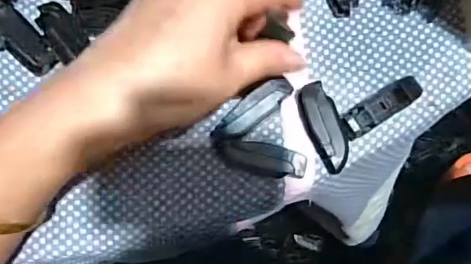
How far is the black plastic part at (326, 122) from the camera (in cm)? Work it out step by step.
Endpoints: (303, 85), (345, 166)
Real size ~ 5.5 cm
Size in pixels = sqrt((345 - 303)**2 + (166 - 85)**2) = 91 px
Focal length ~ 500 px
Distance = focal length * real size / size in pixels = 500 * 5.5 / 91 = 30.2 cm
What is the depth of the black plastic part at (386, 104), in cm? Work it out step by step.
Endpoints: (345, 129), (418, 82)
Real size ~ 5.2 cm
Size in pixels = sqrt((418 - 345)**2 + (129 - 82)**2) = 87 px
Distance = focal length * real size / size in pixels = 500 * 5.2 / 87 = 29.9 cm
